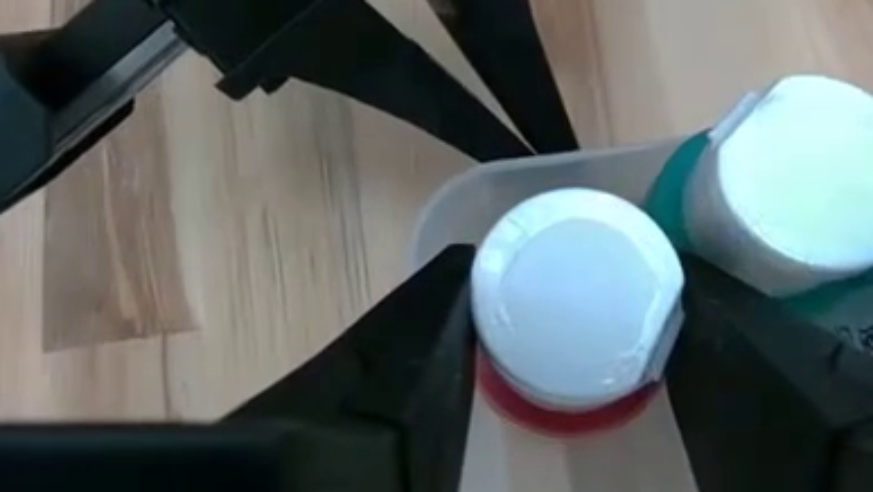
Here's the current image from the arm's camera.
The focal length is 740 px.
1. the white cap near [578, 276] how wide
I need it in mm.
Looks like 25 millimeters.
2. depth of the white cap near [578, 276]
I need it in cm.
Looks like 9.0 centimeters.
